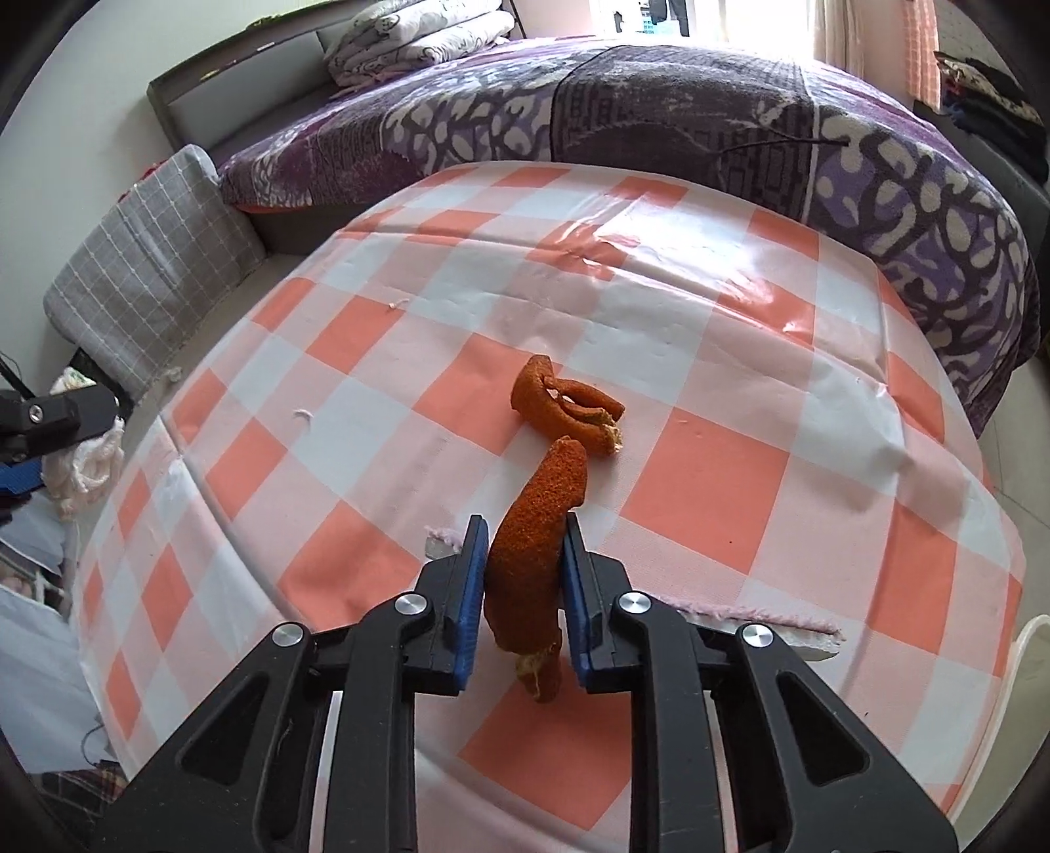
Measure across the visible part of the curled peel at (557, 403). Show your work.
Actual size ~ 5.1 cm
Edges: (516, 378), (621, 443)
Size in pixels = sqrt((621 - 516)**2 + (443 - 378)**2) = 123 px
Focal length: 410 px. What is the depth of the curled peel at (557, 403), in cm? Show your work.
Distance = focal length * actual size / size in pixels = 410 * 5.1 / 123 = 17.0 cm
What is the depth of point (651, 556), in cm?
13.8
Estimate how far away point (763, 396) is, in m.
0.16
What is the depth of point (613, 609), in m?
0.08
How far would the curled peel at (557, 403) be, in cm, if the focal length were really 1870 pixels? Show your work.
Distance = focal length * actual size / size in pixels = 1870 * 5.1 / 123 = 77.5 cm
